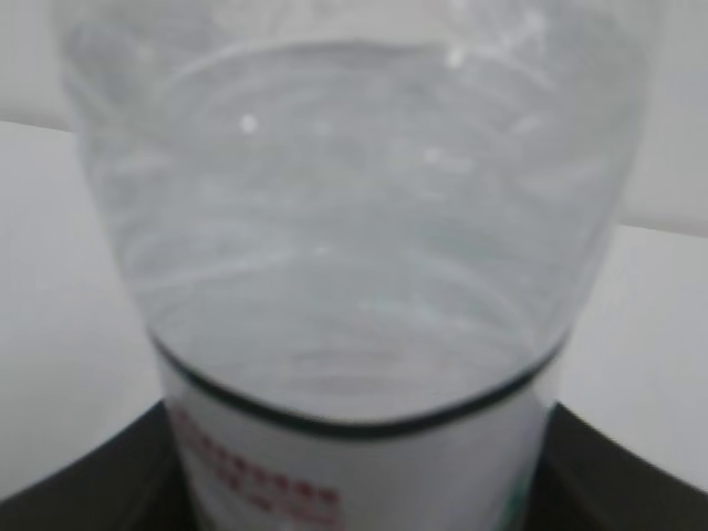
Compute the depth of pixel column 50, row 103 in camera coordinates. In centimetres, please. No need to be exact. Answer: about 51 cm
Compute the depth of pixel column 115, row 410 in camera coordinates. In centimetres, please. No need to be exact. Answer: about 28 cm
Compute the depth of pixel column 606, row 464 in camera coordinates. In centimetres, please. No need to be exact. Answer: about 7 cm
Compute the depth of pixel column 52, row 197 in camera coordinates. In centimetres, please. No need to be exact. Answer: about 44 cm
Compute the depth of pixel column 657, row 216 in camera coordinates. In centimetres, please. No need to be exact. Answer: about 43 cm
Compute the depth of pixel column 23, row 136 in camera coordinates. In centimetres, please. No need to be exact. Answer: about 51 cm
